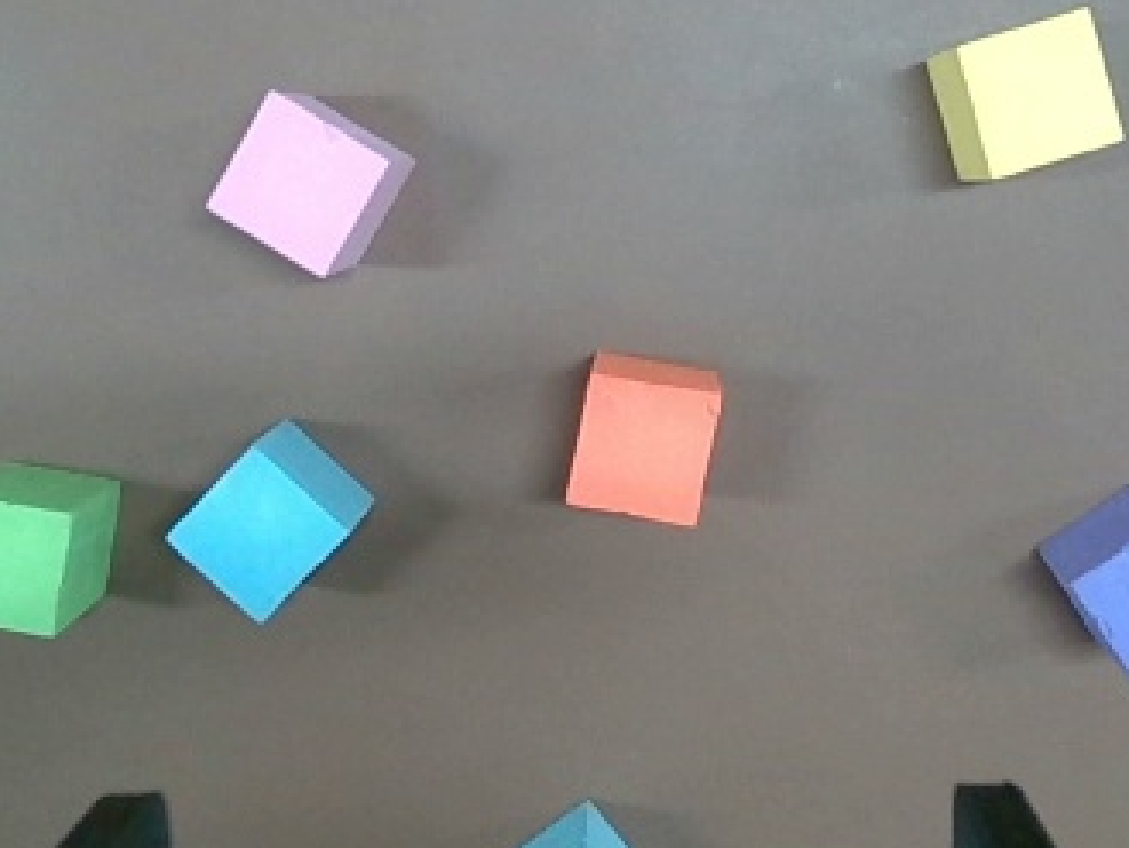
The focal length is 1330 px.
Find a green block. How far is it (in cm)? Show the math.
Position in the image: (22, 530)
Edges: (9, 631), (36, 468)
Size in the image = sqrt((36 - 9)**2 + (631 - 468)**2) = 165 px
Physical size ~ 7.6 cm
Distance = focal length * physical size / size in the image = 1330 * 7.6 / 165 = 61.3 cm
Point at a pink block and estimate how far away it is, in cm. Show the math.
Position in the image: (313, 180)
Edges: (242, 143), (378, 224)
Size in the image = sqrt((378 - 242)**2 + (224 - 143)**2) = 158 px
Physical size ~ 6.7 cm
Distance = focal length * physical size / size in the image = 1330 * 6.7 / 158 = 56.4 cm
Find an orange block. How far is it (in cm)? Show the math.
Position in the image: (650, 410)
Edges: (582, 427), (710, 450)
Size in the image = sqrt((710 - 582)**2 + (450 - 427)**2) = 130 px
Physical size ~ 5.7 cm
Distance = focal length * physical size / size in the image = 1330 * 5.7 / 130 = 58.3 cm
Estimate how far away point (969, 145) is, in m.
0.59
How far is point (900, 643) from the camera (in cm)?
66.2
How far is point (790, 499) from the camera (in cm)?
65.3
